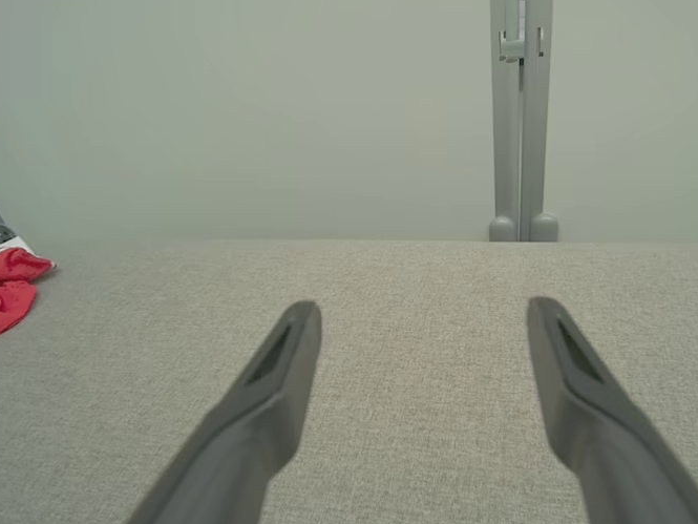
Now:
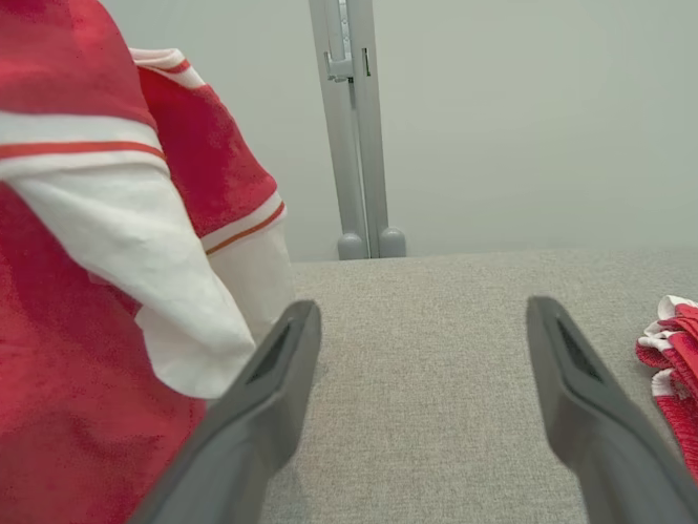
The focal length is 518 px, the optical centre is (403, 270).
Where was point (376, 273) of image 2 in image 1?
[555, 256]
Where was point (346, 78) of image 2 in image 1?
[518, 59]
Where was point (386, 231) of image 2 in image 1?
[540, 216]
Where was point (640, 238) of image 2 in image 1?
out of view
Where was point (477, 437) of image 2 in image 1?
[691, 431]
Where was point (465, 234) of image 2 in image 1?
[624, 225]
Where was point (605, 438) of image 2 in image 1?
on the gripper
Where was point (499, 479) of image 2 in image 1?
out of view
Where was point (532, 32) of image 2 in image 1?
out of view
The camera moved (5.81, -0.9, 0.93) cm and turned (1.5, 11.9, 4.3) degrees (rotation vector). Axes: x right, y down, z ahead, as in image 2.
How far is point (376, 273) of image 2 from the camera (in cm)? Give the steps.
Match in image 1: (555, 256)
Lens distortion: small
Corrected for the turn = (555, 256) rotated by (-1.5, -11.9, -4.3) degrees = (442, 263)
Disparity in x = 442 − 376 = 66 px
Pixels from centre = 442 − 403 = 39 px
Depth = (focal length × move right − pixels from centre × move ahead) ÷ disparity = (518 × 5.81 − 39 × 0.93) ÷ 66 = (3009.58 − 36.27) ÷ 66 = 2973.31 ÷ 66 = 45.1 cm
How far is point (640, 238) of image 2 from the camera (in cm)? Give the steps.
Match in image 1: out of view, so can't triangulate
Estimated depth ≈ 77.7 cm
